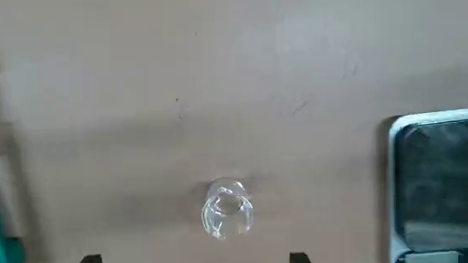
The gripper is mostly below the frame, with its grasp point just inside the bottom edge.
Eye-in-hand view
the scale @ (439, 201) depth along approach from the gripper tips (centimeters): 18
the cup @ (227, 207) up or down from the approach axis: down
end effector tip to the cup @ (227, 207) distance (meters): 0.21
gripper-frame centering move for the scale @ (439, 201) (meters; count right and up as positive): +0.24, -0.03
